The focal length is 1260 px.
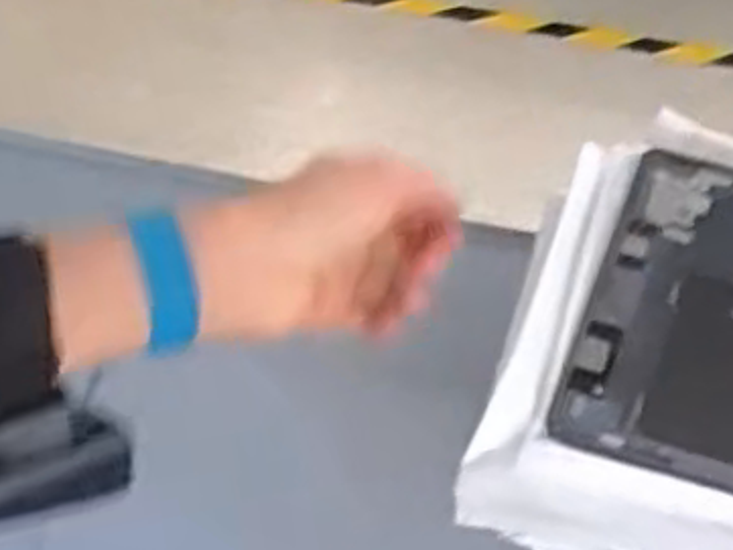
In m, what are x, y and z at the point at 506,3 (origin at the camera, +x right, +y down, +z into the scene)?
(0.248, -0.480, 2.198)

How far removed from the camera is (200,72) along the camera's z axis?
2229mm

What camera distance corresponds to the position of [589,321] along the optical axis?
2.073ft

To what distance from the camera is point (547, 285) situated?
642 millimetres

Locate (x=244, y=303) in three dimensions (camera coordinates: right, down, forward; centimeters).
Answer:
(-4.7, 1.1, 54.6)

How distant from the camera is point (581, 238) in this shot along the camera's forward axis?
650mm

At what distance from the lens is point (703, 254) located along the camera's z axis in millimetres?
635

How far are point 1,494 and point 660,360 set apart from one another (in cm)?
30.1

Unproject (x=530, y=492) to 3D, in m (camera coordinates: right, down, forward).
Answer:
(0.079, 0.101, 0.602)

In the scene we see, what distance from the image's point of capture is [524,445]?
60.6 centimetres

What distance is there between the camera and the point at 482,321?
2.579 feet

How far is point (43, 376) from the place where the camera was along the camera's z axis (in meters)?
0.50

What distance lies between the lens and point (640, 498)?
1.920 ft
